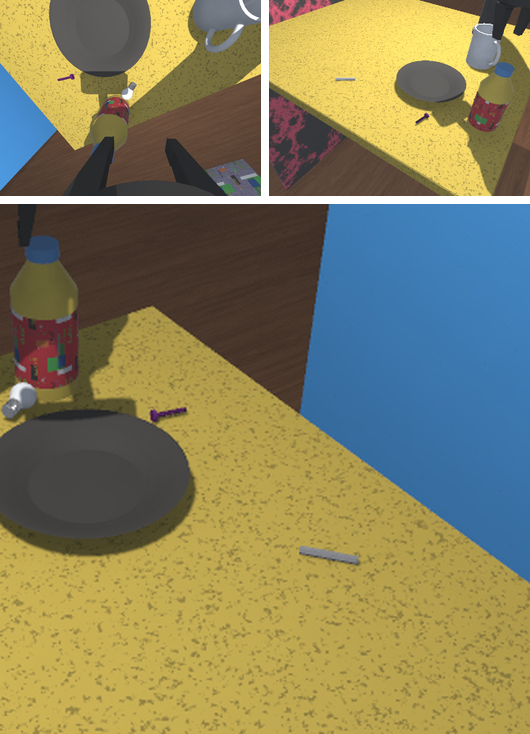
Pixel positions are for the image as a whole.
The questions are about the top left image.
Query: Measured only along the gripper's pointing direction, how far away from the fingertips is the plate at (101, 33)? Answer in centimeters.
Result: Roughly 17.2 centimeters.
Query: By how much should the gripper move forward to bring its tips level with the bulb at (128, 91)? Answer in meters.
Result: Roughly 0.158 meters.
